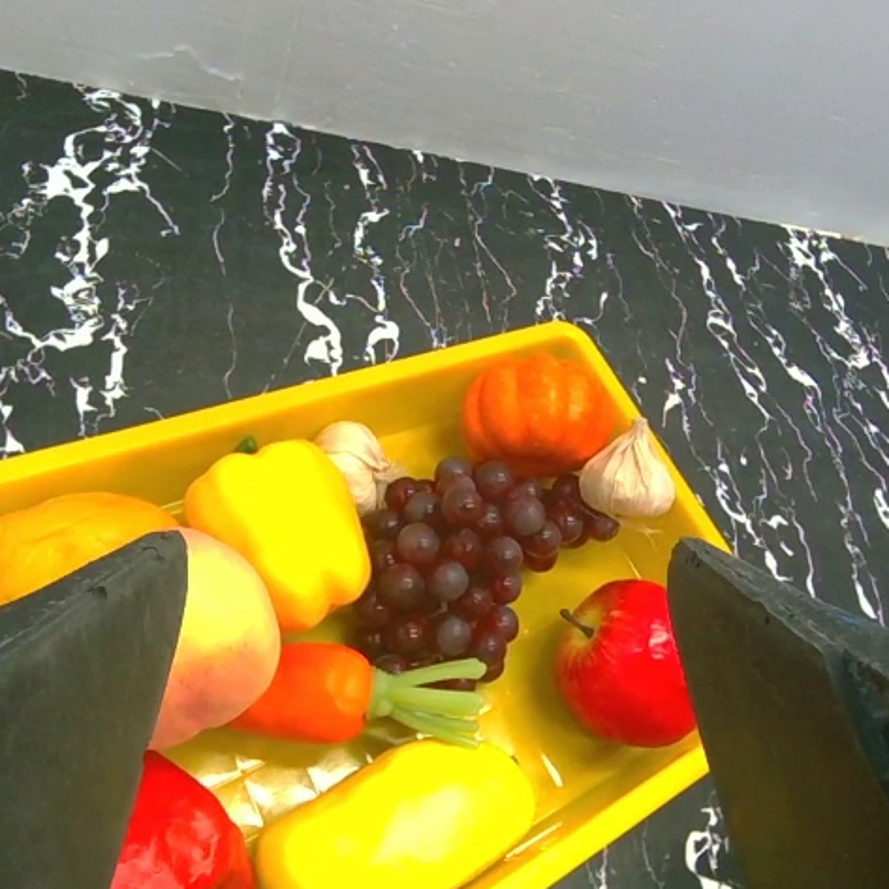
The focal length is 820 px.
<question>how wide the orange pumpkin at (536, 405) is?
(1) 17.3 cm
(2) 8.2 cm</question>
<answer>2</answer>
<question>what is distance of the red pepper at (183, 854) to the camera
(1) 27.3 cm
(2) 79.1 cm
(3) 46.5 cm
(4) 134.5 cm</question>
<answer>1</answer>
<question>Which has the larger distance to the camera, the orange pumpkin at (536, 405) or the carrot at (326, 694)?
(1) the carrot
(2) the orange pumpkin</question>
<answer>2</answer>
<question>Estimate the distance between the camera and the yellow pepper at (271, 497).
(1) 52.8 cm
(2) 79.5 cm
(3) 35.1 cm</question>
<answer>3</answer>
